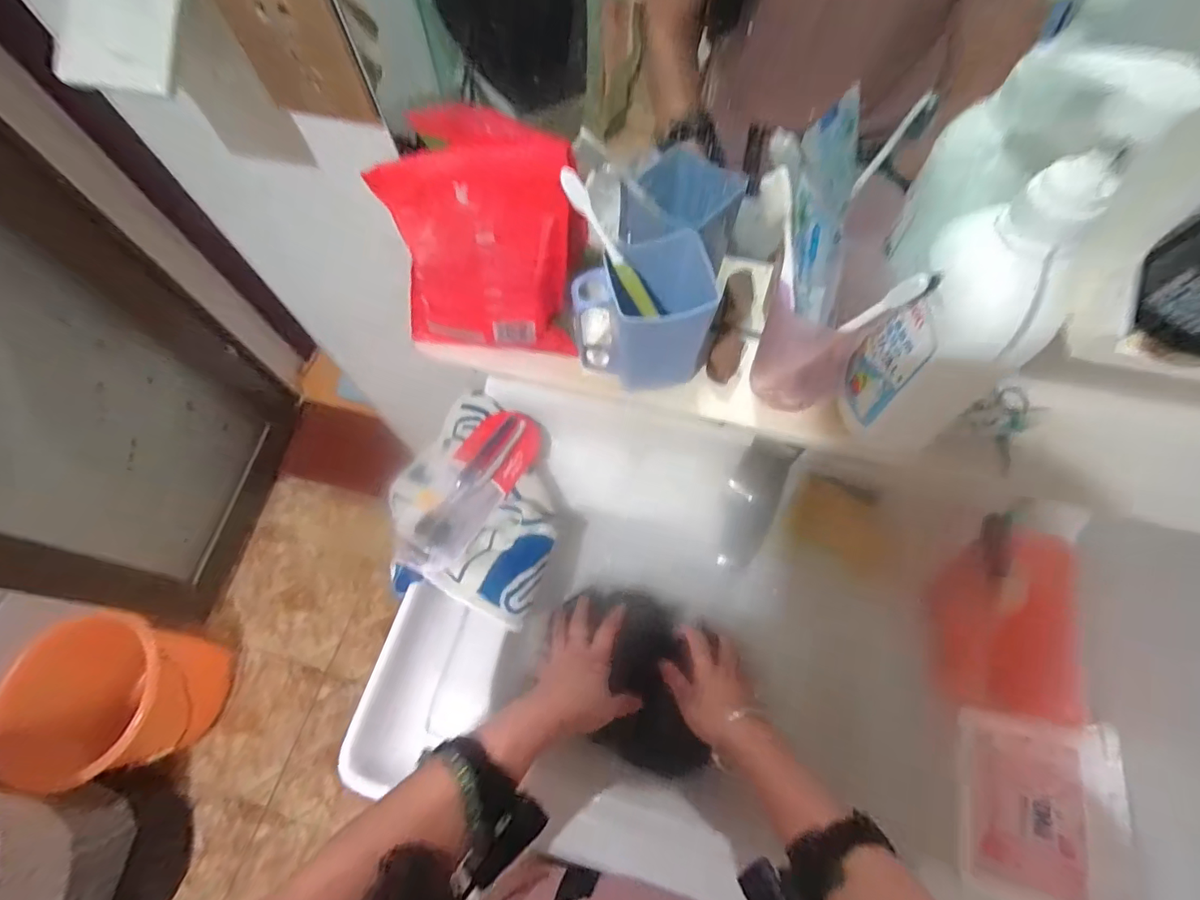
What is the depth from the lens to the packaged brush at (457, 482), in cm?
61.1
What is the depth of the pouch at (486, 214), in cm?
41.2
